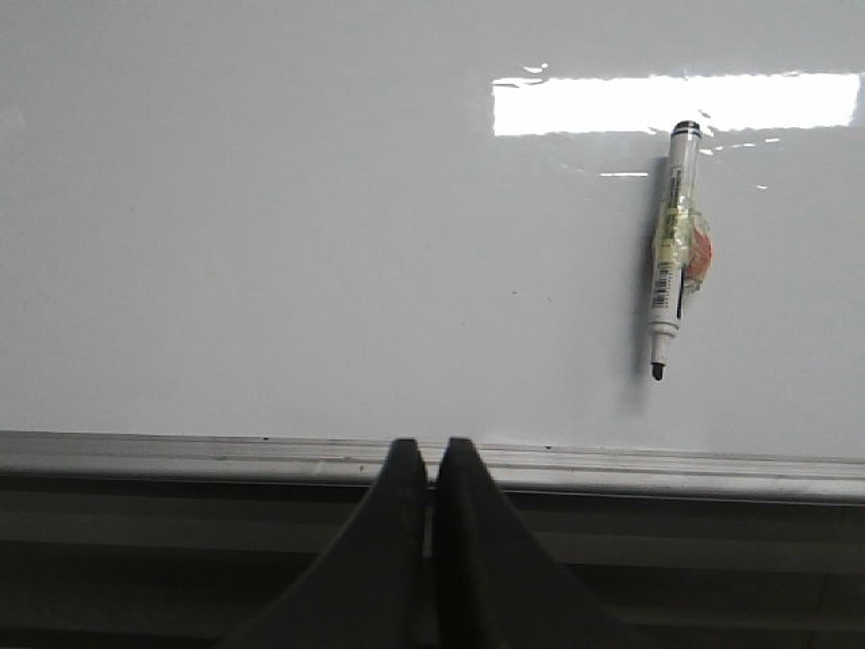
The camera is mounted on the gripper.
[request] Quick one: lateral offset from the jaws to the edge strip at x=204, y=454?
[reply] left 10.8 cm
[request] Determine the axial distance between the fingertips and the edge strip at x=204, y=454.
[reply] 18.1 cm
